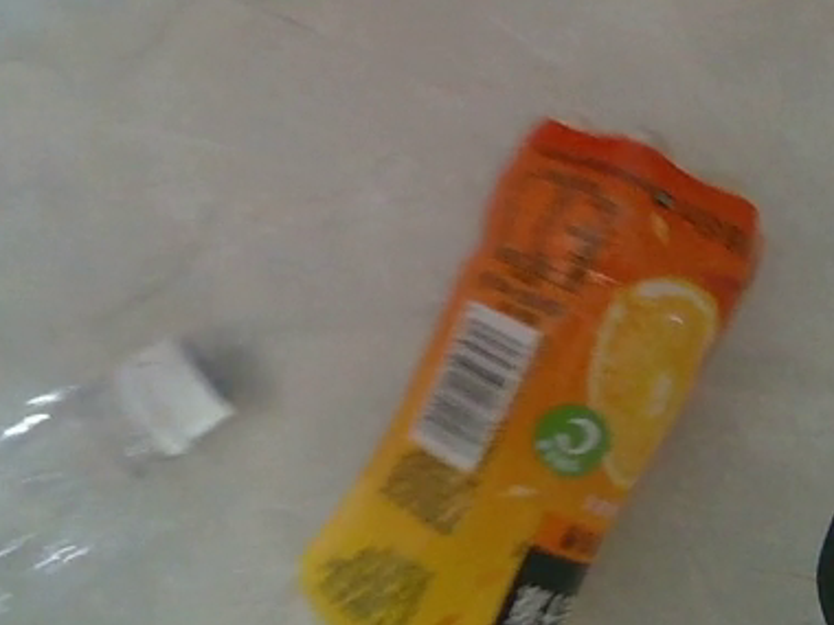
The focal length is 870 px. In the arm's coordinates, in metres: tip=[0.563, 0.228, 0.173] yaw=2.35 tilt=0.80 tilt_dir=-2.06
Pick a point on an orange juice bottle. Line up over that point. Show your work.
Orange juice bottle: at (598, 292)
Going straight down, the gripper lands at: (527, 518)
Error right in the picture ≈ 0.017 m
Error up in the picture ≈ 0.045 m
Picture right, in the arm's axes = (cos(yaw), sin(yaw)) = (cos(2.35), sin(2.35)) = (-0.703, 0.711)
Picture up, in the arm's axes = (-sin(yaw), cos(yaw)) = (-0.711, -0.703)
Move = error right × picture right + error up × picture up = 0.017 × (-0.703, 0.711) + 0.045 × (-0.711, -0.703) = (-0.044, -0.020) m
Goal = tip + move = (0.563, 0.228) + (-0.044, -0.020) = (0.519, 0.208) m
Length of the move = √((-0.044)² + (-0.020)²) = 0.048 m
Already lined up (within 0.02 m)? 0.048 ≥ 0.02, so no
